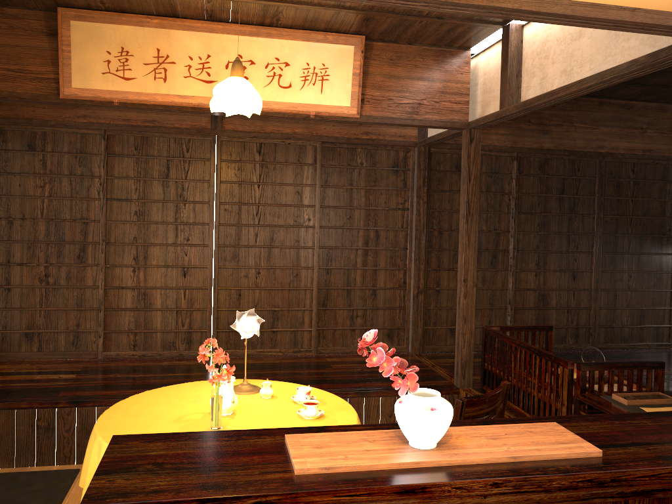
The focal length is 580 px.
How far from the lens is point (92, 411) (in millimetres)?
3968

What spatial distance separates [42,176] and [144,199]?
2.84 feet

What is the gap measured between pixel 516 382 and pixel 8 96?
3851 mm

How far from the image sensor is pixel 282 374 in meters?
4.75

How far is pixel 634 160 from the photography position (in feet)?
19.9

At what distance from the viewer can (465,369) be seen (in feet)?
14.8

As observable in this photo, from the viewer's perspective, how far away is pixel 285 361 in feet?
17.0

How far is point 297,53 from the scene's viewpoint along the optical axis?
4.09 m

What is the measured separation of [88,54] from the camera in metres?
3.84

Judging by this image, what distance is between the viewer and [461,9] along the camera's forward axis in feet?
6.51

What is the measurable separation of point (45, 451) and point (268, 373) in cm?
167

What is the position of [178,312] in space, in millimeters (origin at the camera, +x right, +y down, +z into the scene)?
(-1413, 694, 5208)

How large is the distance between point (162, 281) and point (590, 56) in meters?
3.81

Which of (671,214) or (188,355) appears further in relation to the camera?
(671,214)

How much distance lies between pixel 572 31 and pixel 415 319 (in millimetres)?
3093

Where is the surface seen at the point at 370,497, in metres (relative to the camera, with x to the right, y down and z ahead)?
(0.10, 0.73, 1.62)

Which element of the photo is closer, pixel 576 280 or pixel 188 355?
pixel 188 355

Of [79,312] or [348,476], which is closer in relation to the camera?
[348,476]

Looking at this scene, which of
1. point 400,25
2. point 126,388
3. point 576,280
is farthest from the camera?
point 576,280

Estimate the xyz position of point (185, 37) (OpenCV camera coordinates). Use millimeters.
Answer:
(-1017, -1333, 3927)

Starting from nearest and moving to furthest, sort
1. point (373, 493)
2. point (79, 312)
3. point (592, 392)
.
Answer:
1. point (373, 493)
2. point (592, 392)
3. point (79, 312)

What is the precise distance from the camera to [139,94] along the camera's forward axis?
3946 mm

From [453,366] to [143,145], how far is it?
337 cm
